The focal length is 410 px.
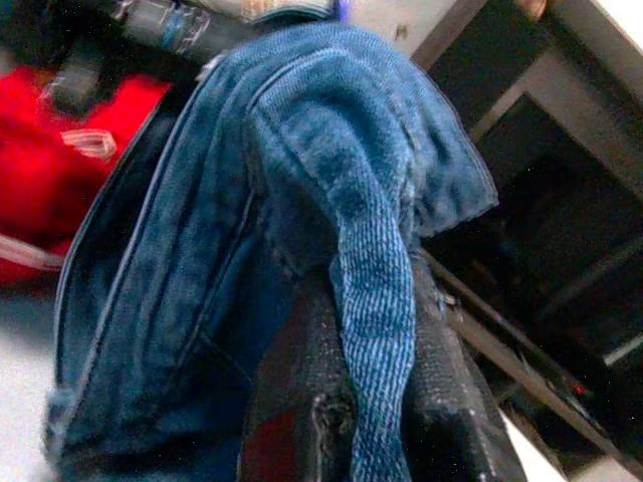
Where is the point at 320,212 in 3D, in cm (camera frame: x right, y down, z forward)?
(0.0, -0.5, 8.4)

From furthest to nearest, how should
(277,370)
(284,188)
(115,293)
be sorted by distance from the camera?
(115,293) > (284,188) > (277,370)

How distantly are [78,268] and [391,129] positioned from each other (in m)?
0.161

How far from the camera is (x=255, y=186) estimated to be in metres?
0.111

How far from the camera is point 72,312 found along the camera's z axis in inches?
6.83

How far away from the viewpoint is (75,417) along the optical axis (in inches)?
6.45

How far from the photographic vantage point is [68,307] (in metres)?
0.173

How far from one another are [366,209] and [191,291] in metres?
0.088

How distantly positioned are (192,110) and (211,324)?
2.86 inches

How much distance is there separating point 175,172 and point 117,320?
0.196ft

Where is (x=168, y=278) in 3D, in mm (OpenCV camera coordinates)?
(-52, 15, 138)

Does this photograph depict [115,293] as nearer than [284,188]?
No

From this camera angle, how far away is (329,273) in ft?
0.250

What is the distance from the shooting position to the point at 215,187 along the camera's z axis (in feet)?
0.402

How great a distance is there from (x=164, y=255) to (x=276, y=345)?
0.271 ft

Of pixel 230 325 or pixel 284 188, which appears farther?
pixel 230 325

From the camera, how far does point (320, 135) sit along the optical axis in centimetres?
8.7

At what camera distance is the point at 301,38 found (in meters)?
0.111

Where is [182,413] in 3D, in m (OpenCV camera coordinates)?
(-0.055, 0.071, 0.161)

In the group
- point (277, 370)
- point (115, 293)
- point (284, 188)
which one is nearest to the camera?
point (277, 370)

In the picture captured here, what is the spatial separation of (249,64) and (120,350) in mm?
112

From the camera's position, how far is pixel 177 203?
130mm

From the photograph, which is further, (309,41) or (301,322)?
(309,41)
